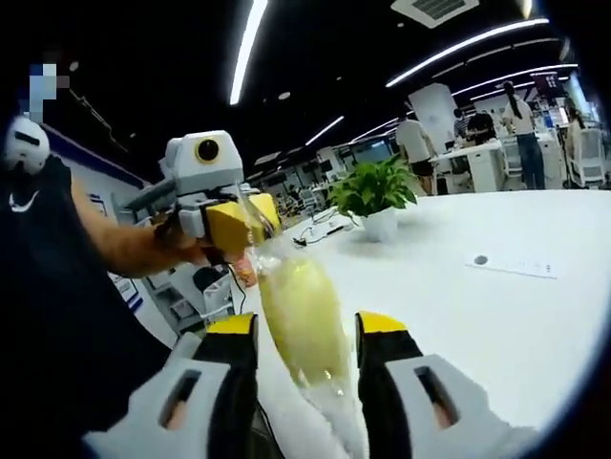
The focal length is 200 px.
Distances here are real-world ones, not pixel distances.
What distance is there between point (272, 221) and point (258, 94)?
350.1cm

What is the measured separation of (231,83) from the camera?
1.958 meters

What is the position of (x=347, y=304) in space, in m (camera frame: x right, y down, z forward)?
(0.107, 0.206, 0.493)

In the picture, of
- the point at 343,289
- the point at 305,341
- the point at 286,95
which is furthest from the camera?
the point at 286,95

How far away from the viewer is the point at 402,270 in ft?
1.726

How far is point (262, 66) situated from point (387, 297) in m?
2.969

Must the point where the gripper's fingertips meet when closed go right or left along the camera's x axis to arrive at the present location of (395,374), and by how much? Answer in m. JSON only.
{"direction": "right", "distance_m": 0.020}

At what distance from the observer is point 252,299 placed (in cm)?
73.9

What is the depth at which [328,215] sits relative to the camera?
1.704 m

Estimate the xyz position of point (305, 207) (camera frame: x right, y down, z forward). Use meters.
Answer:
(-0.039, -0.572, 6.075)

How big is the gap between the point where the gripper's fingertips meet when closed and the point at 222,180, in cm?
15.5

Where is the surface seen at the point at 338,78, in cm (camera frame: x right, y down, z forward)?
(57.9, -273.0, 298.1)

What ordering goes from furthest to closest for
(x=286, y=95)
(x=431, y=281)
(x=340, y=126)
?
(x=340, y=126), (x=286, y=95), (x=431, y=281)

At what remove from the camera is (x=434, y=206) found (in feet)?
2.847

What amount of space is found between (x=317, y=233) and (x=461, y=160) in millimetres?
3259

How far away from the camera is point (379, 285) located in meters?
0.510

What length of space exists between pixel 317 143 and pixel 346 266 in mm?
5791

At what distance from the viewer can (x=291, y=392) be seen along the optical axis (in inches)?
10.92

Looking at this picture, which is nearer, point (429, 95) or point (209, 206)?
point (209, 206)

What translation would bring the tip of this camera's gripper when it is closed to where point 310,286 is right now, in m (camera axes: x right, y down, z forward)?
(-0.010, -0.027, -0.038)

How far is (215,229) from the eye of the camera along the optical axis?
0.114m

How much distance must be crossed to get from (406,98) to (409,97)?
11.2 cm

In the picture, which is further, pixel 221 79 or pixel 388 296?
pixel 221 79

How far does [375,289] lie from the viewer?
504 millimetres

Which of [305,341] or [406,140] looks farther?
[406,140]

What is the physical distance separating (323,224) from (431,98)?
492.1 cm

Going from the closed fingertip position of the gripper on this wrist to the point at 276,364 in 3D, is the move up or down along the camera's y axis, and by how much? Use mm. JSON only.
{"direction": "down", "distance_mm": 252}
